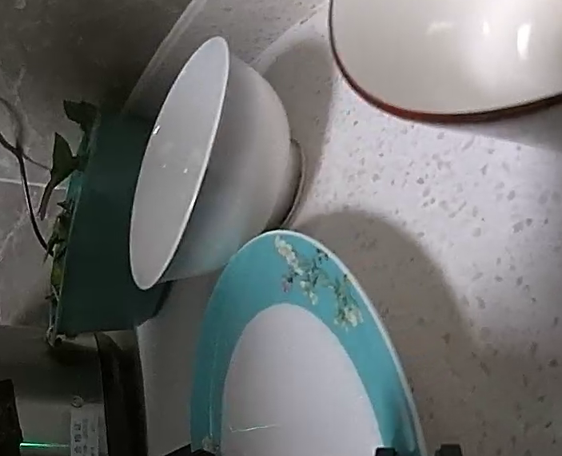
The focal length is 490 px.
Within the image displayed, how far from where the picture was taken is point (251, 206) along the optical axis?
0.202m

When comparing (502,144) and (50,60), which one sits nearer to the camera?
(502,144)

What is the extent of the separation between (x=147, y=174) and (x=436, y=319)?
190 millimetres

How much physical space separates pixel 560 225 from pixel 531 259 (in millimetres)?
12

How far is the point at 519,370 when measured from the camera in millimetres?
110

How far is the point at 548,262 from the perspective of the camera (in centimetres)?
11.0

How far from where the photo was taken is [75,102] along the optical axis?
0.369m

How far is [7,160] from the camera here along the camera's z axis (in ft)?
1.689

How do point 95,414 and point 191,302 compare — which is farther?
point 95,414

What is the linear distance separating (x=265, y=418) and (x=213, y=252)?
0.235 ft

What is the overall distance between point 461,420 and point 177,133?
0.212 meters

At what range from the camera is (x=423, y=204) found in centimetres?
15.4

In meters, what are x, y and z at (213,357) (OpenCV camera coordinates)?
(-0.034, 0.061, 0.232)

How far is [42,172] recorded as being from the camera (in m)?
0.560

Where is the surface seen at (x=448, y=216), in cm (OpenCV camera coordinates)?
(5.0, -0.4, 14.4)

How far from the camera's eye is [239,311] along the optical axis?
21.8 cm

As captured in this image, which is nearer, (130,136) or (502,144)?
(502,144)

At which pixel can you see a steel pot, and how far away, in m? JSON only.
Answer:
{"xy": [34, 415], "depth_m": 0.340}
